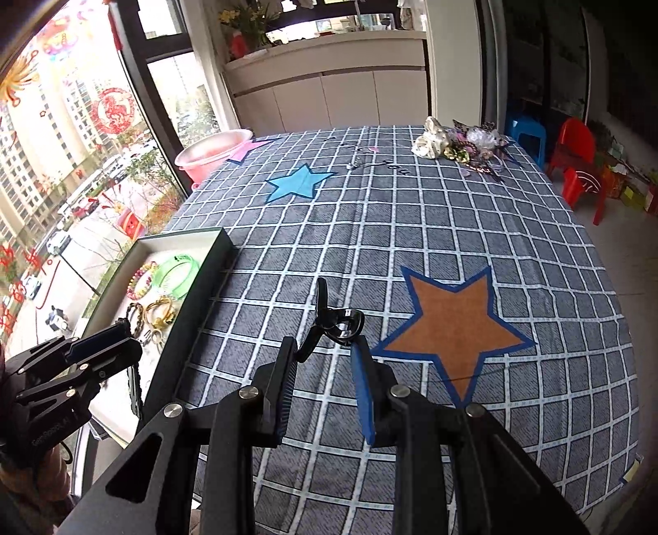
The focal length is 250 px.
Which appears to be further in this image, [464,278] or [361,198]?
[361,198]

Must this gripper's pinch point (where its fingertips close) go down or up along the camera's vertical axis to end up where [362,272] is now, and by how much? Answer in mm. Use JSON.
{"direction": "up", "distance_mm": 46}

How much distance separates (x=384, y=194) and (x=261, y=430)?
34.7 cm

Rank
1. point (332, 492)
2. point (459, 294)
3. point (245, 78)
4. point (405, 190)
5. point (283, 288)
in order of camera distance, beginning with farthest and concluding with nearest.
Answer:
point (245, 78) → point (405, 190) → point (283, 288) → point (459, 294) → point (332, 492)

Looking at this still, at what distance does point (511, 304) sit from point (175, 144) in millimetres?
1457

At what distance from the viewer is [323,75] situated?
1047 millimetres

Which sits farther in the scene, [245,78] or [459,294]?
[245,78]

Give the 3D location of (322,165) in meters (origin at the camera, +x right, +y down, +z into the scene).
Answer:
(0.000, -0.218, 0.443)

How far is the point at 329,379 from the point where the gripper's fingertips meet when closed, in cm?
8.7

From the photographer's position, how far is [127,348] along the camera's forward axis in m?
0.138

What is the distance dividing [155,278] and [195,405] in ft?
0.709

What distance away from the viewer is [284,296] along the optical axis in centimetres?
26.7

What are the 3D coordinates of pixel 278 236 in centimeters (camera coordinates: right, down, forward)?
(-5.8, -6.0, 33.2)

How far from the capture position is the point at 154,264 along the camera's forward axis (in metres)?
0.337

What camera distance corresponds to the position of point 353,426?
0.574 ft

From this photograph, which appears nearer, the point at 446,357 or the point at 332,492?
the point at 332,492

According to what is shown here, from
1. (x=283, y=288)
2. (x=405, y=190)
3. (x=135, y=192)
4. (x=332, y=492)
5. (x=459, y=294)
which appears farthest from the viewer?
(x=135, y=192)

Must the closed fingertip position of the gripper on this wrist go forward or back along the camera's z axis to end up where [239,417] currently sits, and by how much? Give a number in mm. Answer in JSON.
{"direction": "back", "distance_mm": 64}

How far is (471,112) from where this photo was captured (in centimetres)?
93.3

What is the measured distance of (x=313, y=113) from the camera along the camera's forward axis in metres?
1.246

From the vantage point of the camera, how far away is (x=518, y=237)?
0.832ft

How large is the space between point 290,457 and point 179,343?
0.162 m

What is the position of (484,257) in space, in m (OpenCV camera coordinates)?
(0.188, -0.028, 0.248)

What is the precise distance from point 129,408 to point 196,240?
0.255 meters

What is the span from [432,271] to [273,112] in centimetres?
148.2

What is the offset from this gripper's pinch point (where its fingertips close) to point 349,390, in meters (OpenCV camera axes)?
(0.021, 0.054, 0.065)

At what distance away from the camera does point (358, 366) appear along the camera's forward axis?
0.311 feet
